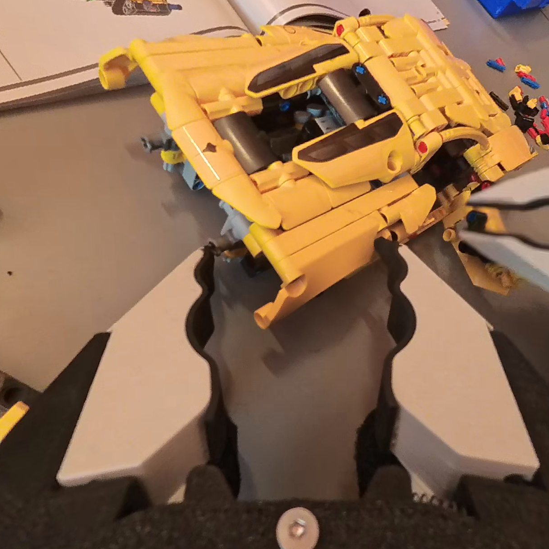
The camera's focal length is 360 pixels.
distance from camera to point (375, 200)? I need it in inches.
5.7 in, roughly.
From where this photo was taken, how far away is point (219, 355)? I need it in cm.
Close to 14.9 cm.
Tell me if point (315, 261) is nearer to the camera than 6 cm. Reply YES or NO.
NO
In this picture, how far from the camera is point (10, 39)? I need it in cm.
It's roughly 16.6 cm from the lens.
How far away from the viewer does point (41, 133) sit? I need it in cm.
Approximately 16.1 cm.
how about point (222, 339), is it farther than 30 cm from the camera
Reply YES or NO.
NO
